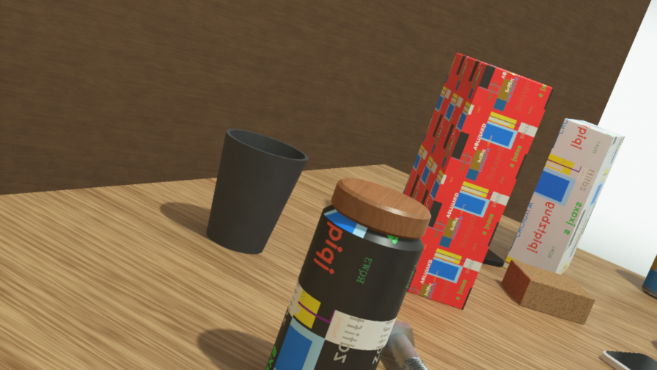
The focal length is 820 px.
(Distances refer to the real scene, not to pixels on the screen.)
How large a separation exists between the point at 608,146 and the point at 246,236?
0.449 meters

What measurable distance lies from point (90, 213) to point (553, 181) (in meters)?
0.528

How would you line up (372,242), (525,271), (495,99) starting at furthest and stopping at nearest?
1. (525,271)
2. (495,99)
3. (372,242)

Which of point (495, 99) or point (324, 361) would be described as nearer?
point (324, 361)

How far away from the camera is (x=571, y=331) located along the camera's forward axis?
0.809m

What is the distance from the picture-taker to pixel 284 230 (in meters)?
0.802

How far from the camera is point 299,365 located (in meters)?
0.457

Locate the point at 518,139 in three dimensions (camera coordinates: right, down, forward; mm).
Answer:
(166, -40, 717)

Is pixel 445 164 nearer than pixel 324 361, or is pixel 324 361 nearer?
pixel 324 361

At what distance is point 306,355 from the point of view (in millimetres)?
455

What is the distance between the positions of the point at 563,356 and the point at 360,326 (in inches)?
13.55

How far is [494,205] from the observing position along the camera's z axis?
731 mm

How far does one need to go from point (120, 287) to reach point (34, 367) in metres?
0.131

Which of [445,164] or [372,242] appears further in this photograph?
[445,164]

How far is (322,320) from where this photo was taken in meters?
0.449

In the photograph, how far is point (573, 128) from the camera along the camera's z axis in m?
0.923

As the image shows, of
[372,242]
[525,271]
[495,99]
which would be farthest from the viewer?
[525,271]

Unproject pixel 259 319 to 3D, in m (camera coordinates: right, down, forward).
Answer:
(-0.048, 0.094, 0.570)

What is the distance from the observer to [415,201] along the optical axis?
1.564ft

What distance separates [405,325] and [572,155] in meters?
0.427

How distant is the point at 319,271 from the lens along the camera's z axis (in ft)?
1.480

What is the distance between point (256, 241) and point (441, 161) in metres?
0.188

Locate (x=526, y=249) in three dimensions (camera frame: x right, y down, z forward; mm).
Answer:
(231, 76, 952)
